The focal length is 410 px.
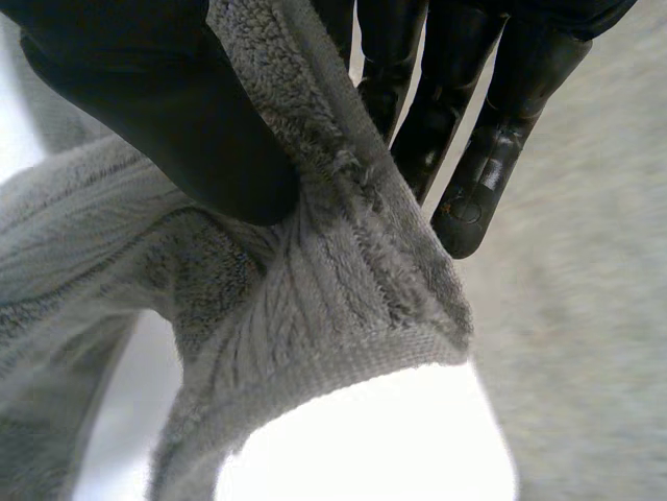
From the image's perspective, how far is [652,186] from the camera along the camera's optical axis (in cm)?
53.5

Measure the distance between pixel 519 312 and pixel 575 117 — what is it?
305mm

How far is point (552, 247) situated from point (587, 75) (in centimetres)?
24.7

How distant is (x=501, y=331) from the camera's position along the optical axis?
0.682m

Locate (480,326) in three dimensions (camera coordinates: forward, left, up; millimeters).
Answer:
(704, -260, -136)

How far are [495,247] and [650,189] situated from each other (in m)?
0.219

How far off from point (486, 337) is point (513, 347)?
45 millimetres

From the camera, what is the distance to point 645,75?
53.0cm

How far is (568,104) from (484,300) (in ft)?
1.065

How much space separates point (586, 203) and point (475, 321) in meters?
0.256

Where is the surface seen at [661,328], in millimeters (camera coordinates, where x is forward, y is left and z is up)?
(545, -444, -109)

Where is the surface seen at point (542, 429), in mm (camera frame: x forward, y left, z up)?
(658, -344, -295)

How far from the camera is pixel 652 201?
0.536 metres

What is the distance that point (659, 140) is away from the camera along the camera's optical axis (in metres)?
0.528

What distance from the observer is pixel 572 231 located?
23.60 inches

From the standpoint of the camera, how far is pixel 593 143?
0.572 m

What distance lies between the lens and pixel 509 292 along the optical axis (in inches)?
26.28

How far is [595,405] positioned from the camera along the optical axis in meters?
0.604
